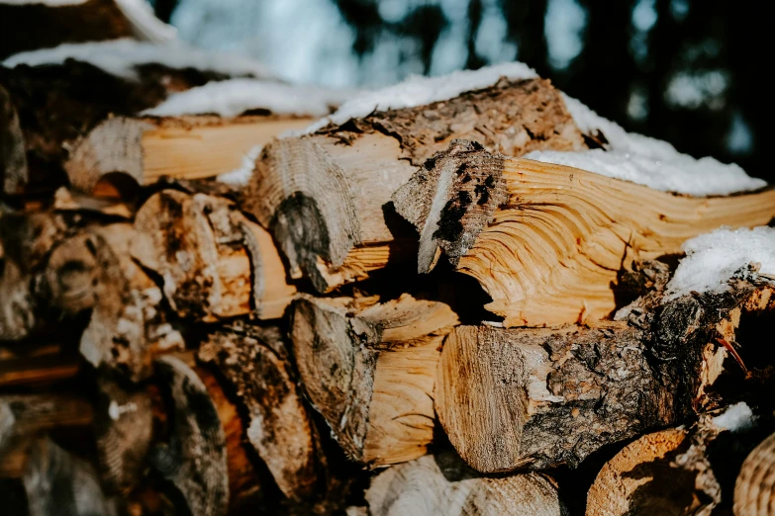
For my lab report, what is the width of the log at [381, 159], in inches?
5.5 in.
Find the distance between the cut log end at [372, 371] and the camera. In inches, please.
19.3 in.
